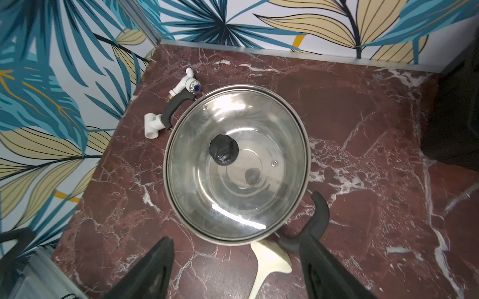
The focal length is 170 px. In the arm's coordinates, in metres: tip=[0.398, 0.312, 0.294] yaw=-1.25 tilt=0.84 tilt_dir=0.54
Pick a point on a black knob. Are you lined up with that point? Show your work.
Black knob: at (223, 150)
Where the gripper would land, going straight down: (264, 223)
Offset right in the picture ≈ -0.050 m
Offset up in the picture ≈ 0.097 m
Picture right, in the arm's axes = (cos(yaw), sin(yaw)) = (cos(-1.25), sin(-1.25)) = (0.315, -0.949)
Picture up, in the arm's axes = (-sin(yaw), cos(yaw)) = (0.949, 0.315)
Move = offset right × picture right + offset up × picture up = -0.050 × (0.315, -0.949) + 0.097 × (0.949, 0.315) = (0.076, 0.078) m
New position = tip + move = (0.398, 0.312) + (0.076, 0.078) = (0.474, 0.390) m
Distance to move = √(0.076² + 0.078²) = 0.109 m
Lined up (within 0.02 m)? 0.109 ≥ 0.02, so no
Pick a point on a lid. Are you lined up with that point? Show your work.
Lid: at (248, 129)
Where the gripper would land, going straight down: (264, 223)
Offset right in the picture ≈ -0.031 m
Offset up in the picture ≈ 0.182 m
Picture right, in the arm's axes = (cos(yaw), sin(yaw)) = (cos(-1.25), sin(-1.25)) = (0.315, -0.949)
Picture up, in the arm's axes = (-sin(yaw), cos(yaw)) = (0.949, 0.315)
Move = offset right × picture right + offset up × picture up = -0.031 × (0.315, -0.949) + 0.182 × (0.949, 0.315) = (0.163, 0.087) m
New position = tip + move = (0.398, 0.312) + (0.163, 0.087) = (0.561, 0.399) m
Distance to move = √(0.163² + 0.087²) = 0.185 m
Lined up (within 0.02 m)? 0.185 ≥ 0.02, so no
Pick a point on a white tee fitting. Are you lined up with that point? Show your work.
White tee fitting: at (153, 125)
Where the gripper would land, going straight down: (264, 223)
Offset right in the picture ≈ -0.295 m
Offset up in the picture ≈ 0.225 m
Picture right, in the arm's axes = (cos(yaw), sin(yaw)) = (cos(-1.25), sin(-1.25)) = (0.315, -0.949)
Picture up, in the arm's axes = (-sin(yaw), cos(yaw)) = (0.949, 0.315)
Move = offset right × picture right + offset up × picture up = -0.295 × (0.315, -0.949) + 0.225 × (0.949, 0.315) = (0.121, 0.351) m
New position = tip + move = (0.398, 0.312) + (0.121, 0.351) = (0.519, 0.663) m
Distance to move = √(0.121² + 0.351²) = 0.371 m
Lined up (within 0.02 m)? 0.371 ≥ 0.02, so no
